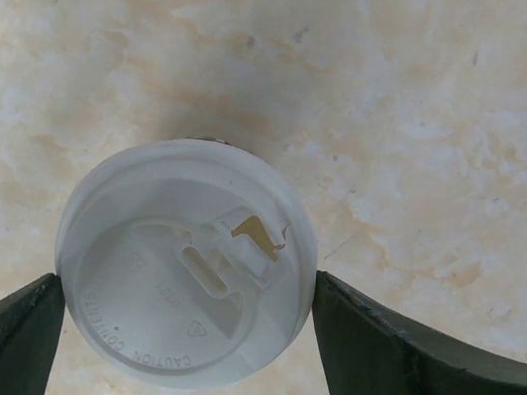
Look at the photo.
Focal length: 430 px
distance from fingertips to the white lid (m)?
0.024 meters

